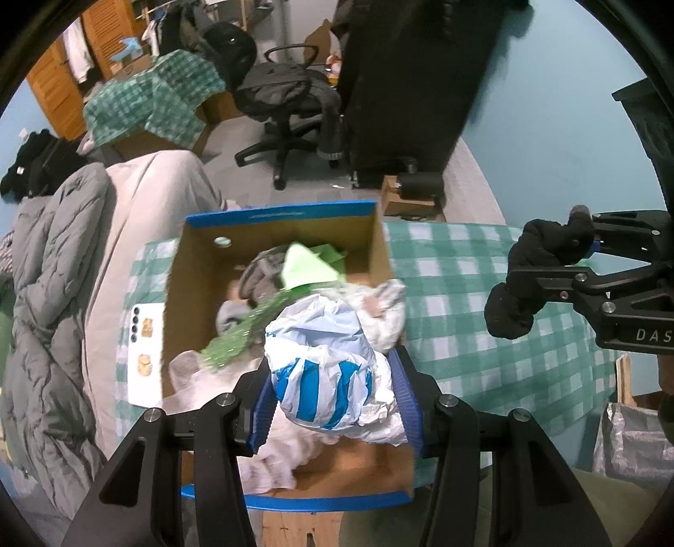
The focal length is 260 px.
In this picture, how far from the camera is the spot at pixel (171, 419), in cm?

7

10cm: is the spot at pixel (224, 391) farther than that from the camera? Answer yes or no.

yes

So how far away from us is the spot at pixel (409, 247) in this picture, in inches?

15

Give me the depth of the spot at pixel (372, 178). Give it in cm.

126

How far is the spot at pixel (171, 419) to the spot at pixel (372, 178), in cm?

135

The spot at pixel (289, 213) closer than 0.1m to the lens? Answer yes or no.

no

